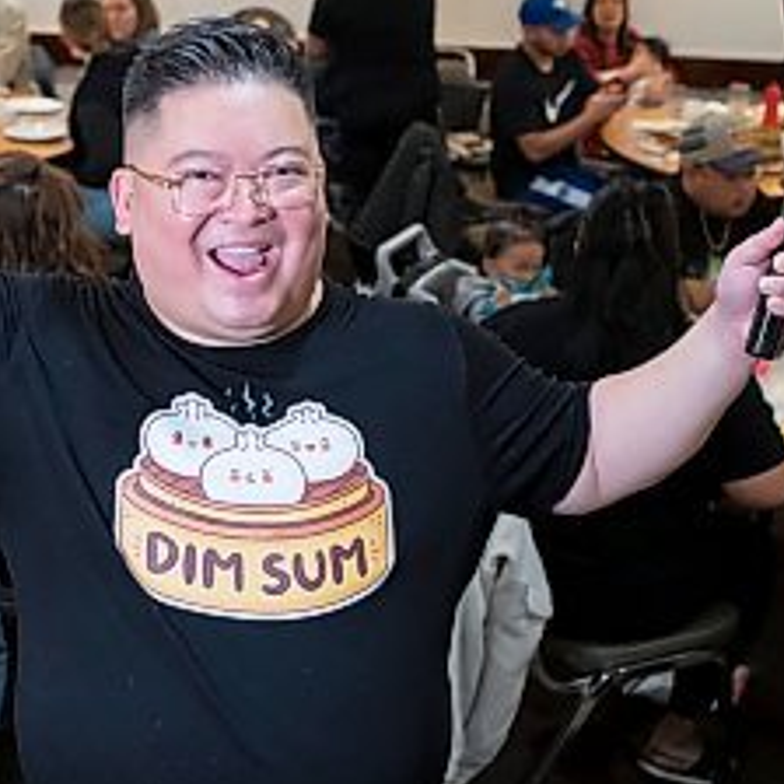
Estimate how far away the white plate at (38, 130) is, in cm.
577.3
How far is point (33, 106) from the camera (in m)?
6.098
